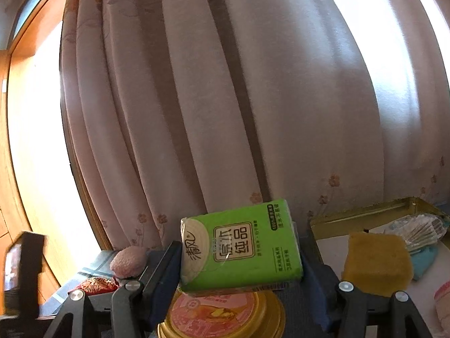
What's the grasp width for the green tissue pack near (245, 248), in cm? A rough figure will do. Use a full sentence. Side to side, the width of the green tissue pack near (245, 248) is about 6 cm.
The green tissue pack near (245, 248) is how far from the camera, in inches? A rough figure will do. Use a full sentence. From where the picture was taken, the green tissue pack near (245, 248) is about 4 in away.
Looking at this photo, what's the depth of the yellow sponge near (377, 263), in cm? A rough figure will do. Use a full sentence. In this image, the depth of the yellow sponge near (377, 263) is roughly 13 cm.
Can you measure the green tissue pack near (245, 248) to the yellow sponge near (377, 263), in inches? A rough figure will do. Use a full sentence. The direct distance between the green tissue pack near (245, 248) and the yellow sponge near (377, 263) works out to 5 in.
